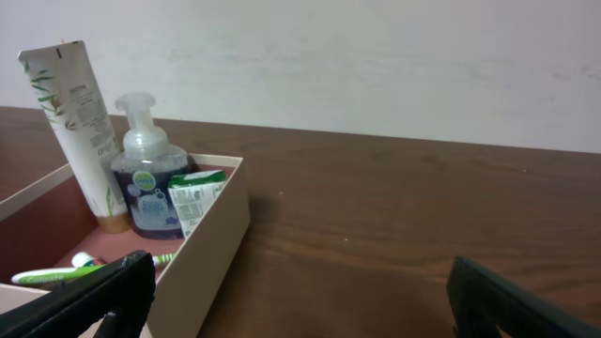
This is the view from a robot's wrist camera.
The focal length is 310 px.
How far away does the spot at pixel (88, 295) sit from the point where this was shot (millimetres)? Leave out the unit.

69

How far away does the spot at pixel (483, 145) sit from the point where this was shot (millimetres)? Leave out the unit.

552

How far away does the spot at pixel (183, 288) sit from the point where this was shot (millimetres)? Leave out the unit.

220

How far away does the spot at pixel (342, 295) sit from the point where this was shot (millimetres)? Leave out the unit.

287

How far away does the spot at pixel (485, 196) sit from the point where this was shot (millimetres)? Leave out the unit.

419

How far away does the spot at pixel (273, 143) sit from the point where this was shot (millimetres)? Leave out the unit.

579

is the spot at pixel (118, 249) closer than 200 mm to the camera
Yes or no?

No

